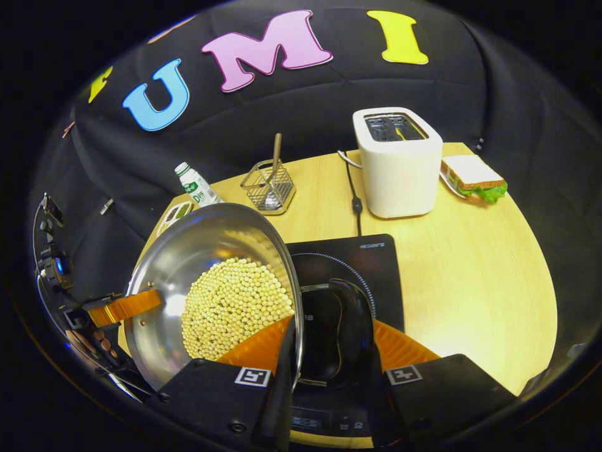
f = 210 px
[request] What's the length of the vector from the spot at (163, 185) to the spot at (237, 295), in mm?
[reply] approximately 890 millimeters
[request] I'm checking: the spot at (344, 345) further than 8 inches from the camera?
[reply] nope
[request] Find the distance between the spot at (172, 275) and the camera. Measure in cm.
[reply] approximately 23.8 centimeters
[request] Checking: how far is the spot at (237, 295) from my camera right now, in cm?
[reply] approximately 20.5 centimeters
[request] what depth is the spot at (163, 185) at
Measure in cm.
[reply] approximately 78.8 centimeters
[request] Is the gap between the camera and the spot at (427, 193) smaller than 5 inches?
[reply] nope
